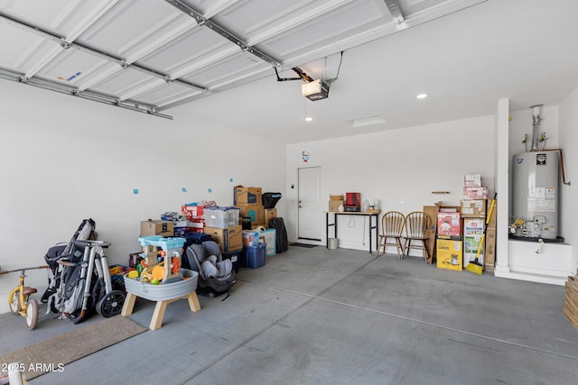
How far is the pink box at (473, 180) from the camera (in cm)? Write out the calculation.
Edge pixels: (463, 180), (481, 180)
Physical size: about 32.7 cm
Size in pixels = 481 - 463 = 18 px
Focal length: about 270 px
Depth = focal length * physical size / size in pixels = 270 * 32.7 / 18 = 490.5 cm
